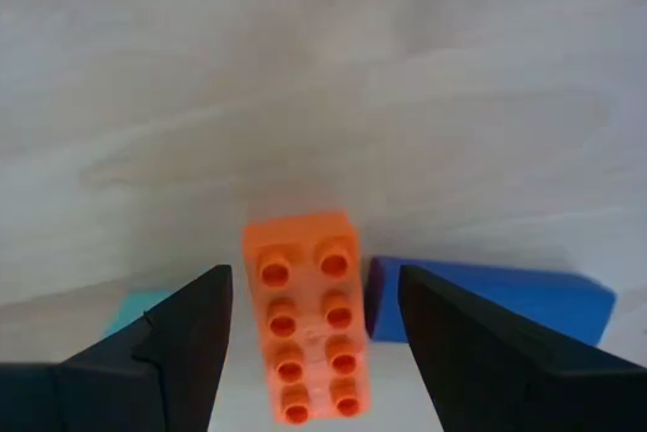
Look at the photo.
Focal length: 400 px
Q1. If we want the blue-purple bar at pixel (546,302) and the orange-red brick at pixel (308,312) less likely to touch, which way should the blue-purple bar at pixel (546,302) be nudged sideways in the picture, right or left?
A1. right

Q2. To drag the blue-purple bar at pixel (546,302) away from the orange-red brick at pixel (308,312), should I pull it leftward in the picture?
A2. no

